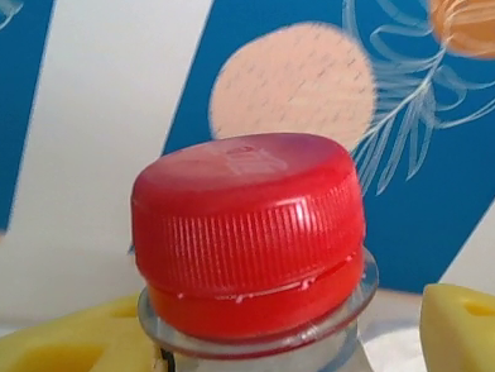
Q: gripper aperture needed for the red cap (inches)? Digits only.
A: 1.3
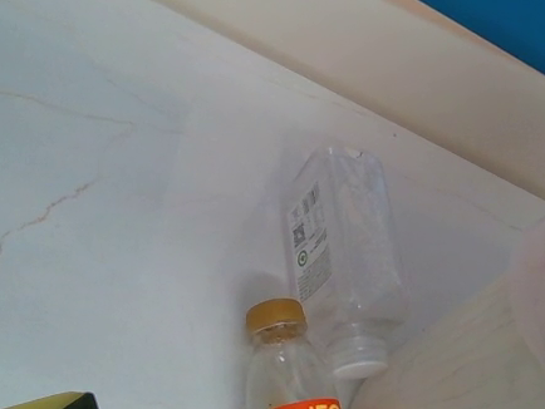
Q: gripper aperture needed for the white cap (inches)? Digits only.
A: 1.5
